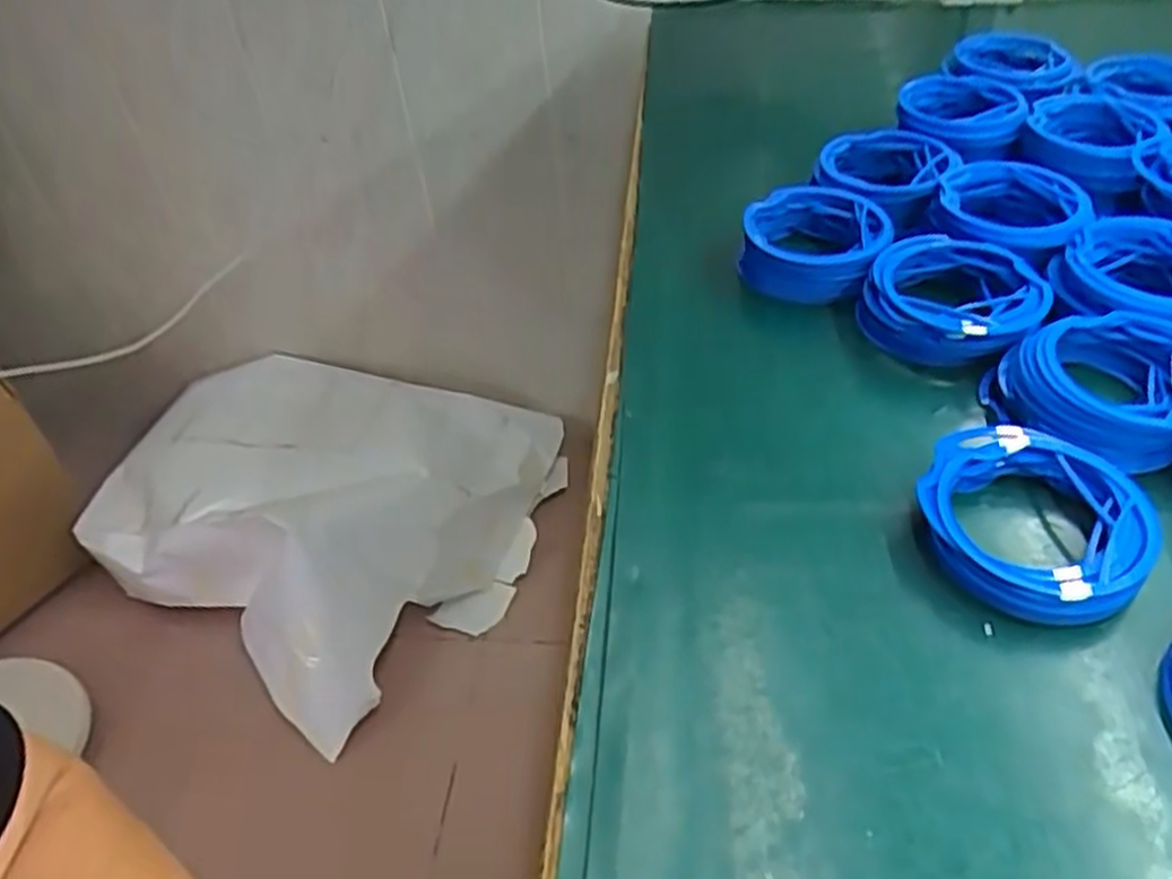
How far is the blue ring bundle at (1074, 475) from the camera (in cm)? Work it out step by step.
Opposite edges: (925, 525), (1160, 525)
True span ≈ 11.1 cm
Apparent span = 1160 - 925 = 235 px
Focal length ≈ 860 px
Depth = focal length * true span / apparent span = 860 * 11.1 / 235 = 40.6 cm
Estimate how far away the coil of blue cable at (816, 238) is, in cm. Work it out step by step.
Opposite edges: (742, 243), (892, 243)
True span ≈ 10.1 cm
Apparent span = 892 - 742 = 150 px
Depth = focal length * true span / apparent span = 860 * 10.1 / 150 = 57.9 cm
